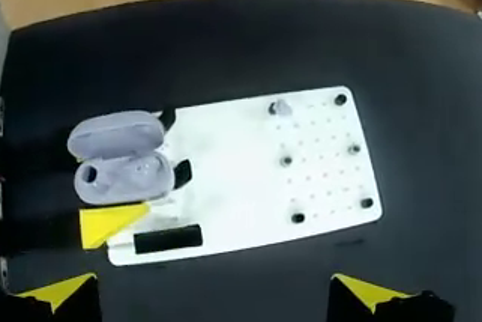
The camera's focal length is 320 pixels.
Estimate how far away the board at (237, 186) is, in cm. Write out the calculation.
Physical size: about 15.9 cm
Edges: (224, 101), (247, 246)
Size in the image = sqrt((247 - 224)^2 + (246 - 101)^2) = 147 px
Distance = focal length * physical size / size in the image = 320 * 15.9 / 147 = 34.6 cm
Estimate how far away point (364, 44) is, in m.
0.376
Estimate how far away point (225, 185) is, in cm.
32.7
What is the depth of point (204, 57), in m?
0.369
